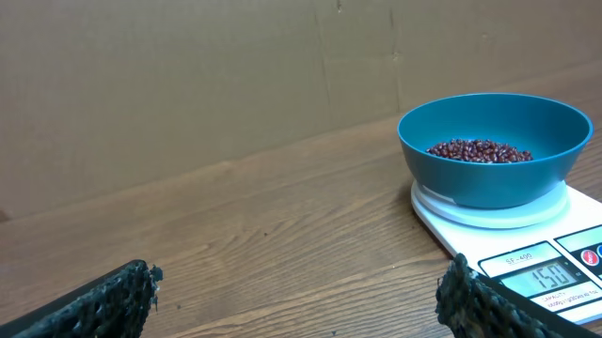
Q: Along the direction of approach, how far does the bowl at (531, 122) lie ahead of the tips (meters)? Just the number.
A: 0.254
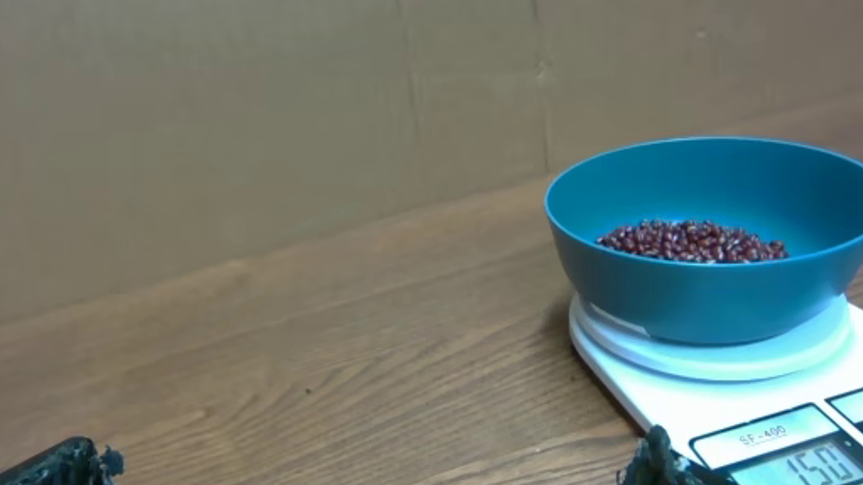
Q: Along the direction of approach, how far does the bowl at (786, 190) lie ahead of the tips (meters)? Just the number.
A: 0.254
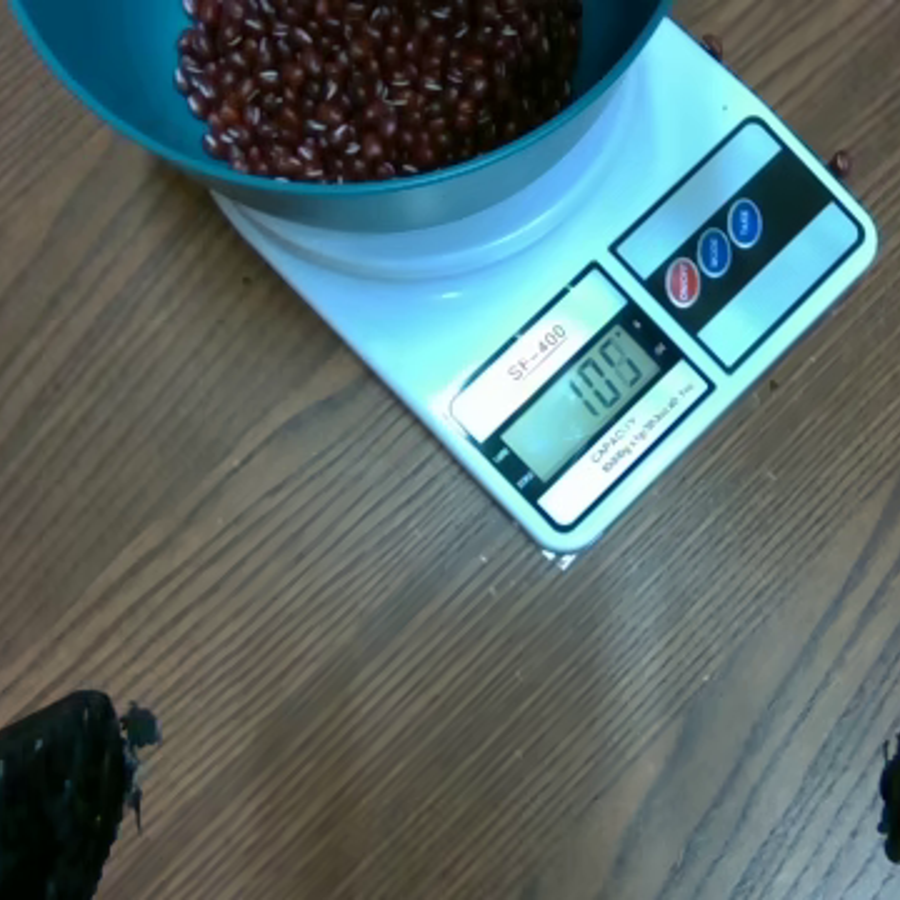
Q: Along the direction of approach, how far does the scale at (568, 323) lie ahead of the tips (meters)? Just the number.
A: 0.176
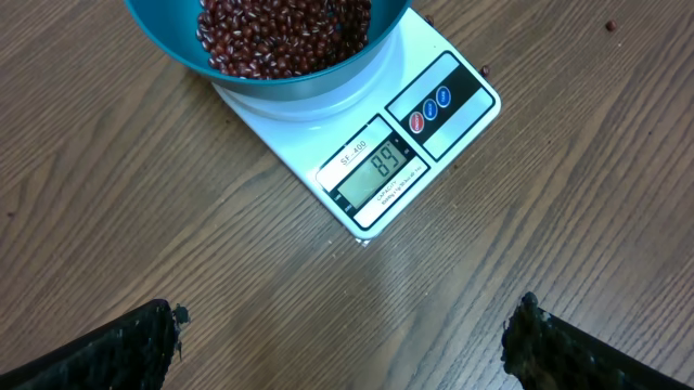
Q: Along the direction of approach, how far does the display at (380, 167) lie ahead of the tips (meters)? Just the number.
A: 0.167
